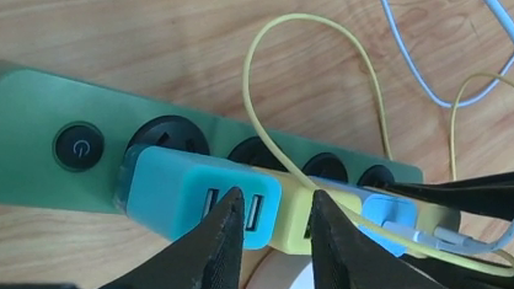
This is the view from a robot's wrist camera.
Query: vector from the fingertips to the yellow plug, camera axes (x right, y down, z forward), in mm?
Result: (5, 14, 23)
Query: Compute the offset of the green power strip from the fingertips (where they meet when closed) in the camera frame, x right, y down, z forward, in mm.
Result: (-83, -13, 0)
